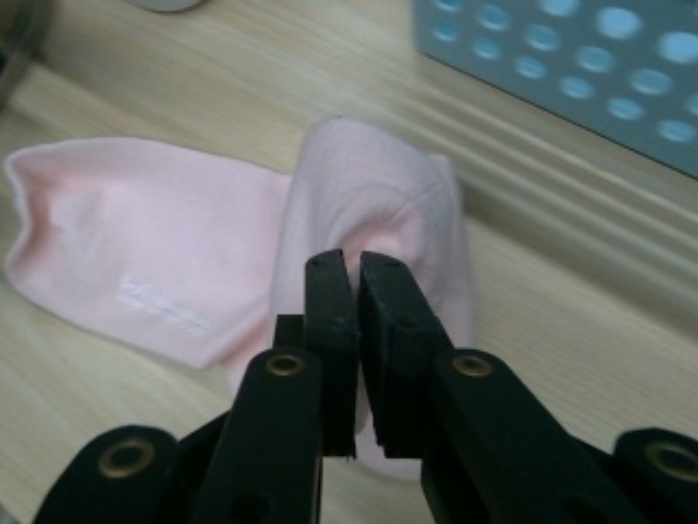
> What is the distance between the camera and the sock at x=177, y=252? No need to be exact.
18 cm.
